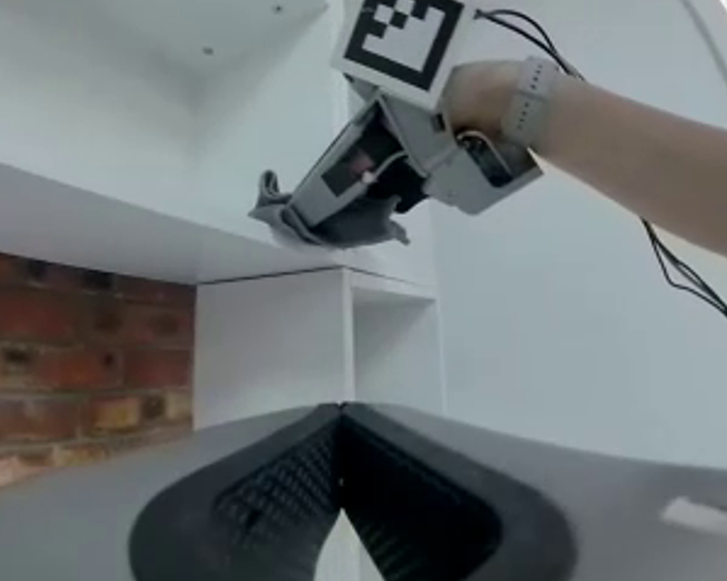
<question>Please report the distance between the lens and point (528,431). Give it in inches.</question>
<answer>31.3 inches</answer>
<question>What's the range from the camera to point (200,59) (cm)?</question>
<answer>43.4 centimeters</answer>
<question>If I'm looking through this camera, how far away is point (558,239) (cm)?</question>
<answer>80.0 centimeters</answer>
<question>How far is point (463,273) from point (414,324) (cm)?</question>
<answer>37.1 centimeters</answer>
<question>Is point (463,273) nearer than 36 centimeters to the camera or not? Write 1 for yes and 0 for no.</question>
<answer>0</answer>
